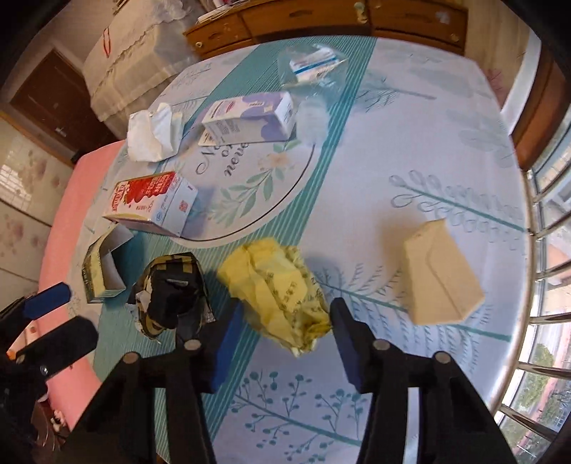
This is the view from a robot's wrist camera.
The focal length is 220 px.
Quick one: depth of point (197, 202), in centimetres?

19.6

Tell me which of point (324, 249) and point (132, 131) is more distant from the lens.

point (132, 131)

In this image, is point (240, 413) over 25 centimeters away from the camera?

nope

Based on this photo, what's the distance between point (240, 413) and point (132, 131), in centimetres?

33.5

